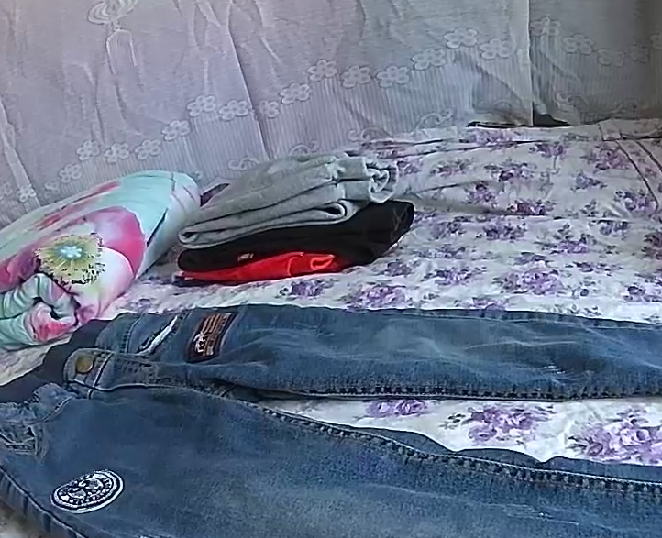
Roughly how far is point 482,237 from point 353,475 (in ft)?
1.637

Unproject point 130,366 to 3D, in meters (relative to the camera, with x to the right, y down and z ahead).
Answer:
(-0.181, 0.076, 0.480)

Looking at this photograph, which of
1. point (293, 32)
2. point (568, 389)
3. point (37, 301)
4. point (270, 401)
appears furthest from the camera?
point (293, 32)

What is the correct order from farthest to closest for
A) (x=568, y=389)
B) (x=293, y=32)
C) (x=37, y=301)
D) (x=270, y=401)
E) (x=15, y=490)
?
(x=293, y=32) > (x=37, y=301) > (x=270, y=401) > (x=568, y=389) > (x=15, y=490)

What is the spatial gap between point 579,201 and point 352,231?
0.324 metres

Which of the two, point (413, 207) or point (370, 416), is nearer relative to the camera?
point (370, 416)

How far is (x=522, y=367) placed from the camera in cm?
38.6

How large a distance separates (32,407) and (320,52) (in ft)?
2.300

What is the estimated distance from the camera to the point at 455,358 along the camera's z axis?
0.410m

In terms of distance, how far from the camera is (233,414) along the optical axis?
1.199ft

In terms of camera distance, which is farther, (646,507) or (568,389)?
(568,389)

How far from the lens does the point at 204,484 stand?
11.92 inches

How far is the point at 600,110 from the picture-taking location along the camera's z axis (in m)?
0.858

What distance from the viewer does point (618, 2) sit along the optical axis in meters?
0.801

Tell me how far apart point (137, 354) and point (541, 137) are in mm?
669

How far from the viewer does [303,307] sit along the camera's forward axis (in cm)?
58.5

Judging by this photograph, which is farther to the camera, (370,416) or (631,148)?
(631,148)

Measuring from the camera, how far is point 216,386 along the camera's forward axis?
41.8 centimetres

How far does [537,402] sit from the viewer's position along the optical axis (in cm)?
34.9

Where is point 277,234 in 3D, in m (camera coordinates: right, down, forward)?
(-0.068, -0.045, 0.712)

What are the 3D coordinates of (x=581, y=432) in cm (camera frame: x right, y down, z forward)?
(15.0, 9.5, 30.5)

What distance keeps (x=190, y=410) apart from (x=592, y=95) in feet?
2.643

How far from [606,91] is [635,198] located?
9.41 inches
